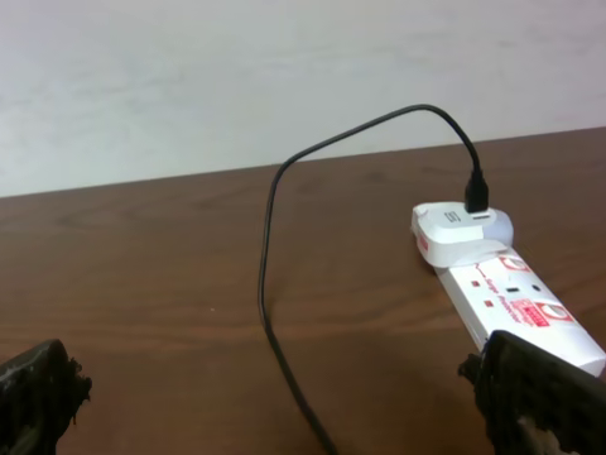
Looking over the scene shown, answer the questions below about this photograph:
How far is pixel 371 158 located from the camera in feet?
1.93

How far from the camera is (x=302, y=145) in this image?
1.965ft

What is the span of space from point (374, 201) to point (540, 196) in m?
0.17

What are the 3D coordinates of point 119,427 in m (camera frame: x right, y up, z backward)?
(-0.126, -0.137, -0.269)

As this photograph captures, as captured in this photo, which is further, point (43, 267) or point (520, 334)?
point (43, 267)

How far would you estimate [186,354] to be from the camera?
1.042ft

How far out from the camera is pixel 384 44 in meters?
0.53

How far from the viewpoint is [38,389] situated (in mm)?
75

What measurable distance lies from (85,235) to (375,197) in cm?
36.7

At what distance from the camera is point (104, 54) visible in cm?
52.4

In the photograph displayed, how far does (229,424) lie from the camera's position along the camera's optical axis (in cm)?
26.5

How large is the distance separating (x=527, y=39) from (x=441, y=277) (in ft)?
1.20

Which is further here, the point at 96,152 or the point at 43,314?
the point at 96,152

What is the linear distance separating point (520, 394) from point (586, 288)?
1.038ft

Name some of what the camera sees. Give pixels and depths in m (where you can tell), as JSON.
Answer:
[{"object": "pale wall", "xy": [245, 76], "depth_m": 0.545}, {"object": "cable", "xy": [299, 396]}]

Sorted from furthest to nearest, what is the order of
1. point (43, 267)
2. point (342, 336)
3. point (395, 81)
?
point (395, 81) → point (43, 267) → point (342, 336)

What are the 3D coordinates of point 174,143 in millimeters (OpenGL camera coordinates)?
(-190, 124, -592)

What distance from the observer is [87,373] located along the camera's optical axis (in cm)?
31.1
